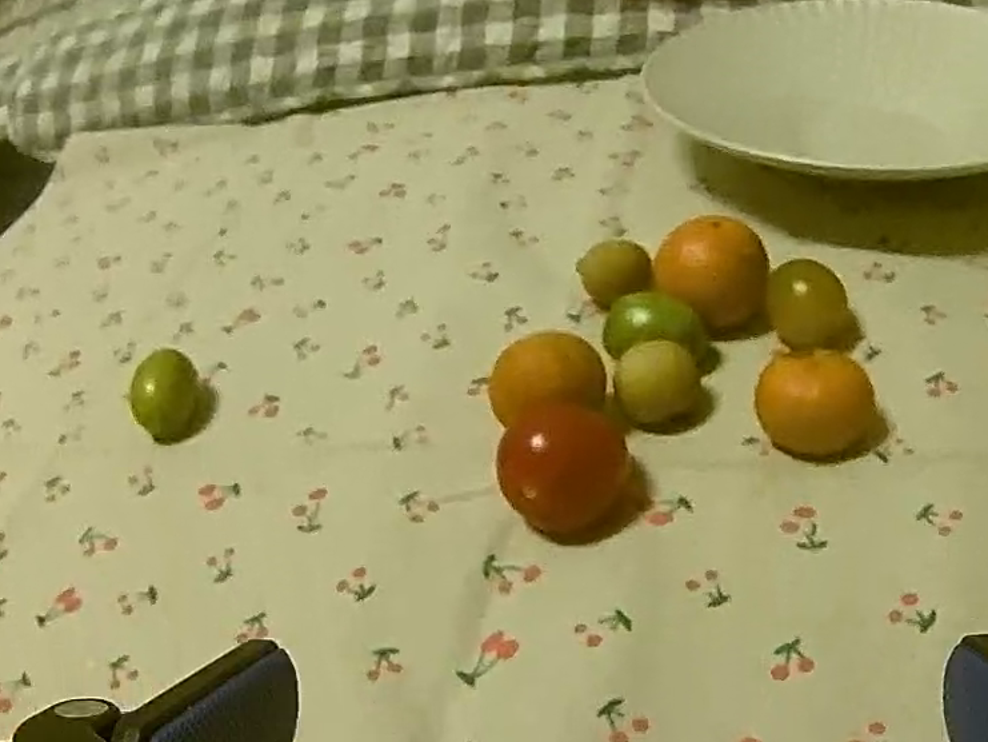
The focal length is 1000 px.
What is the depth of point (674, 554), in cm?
27.8
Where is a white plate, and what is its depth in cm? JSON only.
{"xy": [839, 84], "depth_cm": 49.3}
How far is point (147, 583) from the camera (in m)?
0.294
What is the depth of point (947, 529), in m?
0.270
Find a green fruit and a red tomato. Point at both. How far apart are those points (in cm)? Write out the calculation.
Green fruit: at (166, 385), depth ≈ 34.7 cm
Red tomato: at (566, 457), depth ≈ 27.9 cm
Offset across the image ≈ 15.8 cm
Depth offset = 34.7 - 27.9 = 6.8 cm
Total distance = sqrt(offset across the image^2 + depth offset^2) = sqrt(15.8^2 + 6.8^2) = 17.2 cm
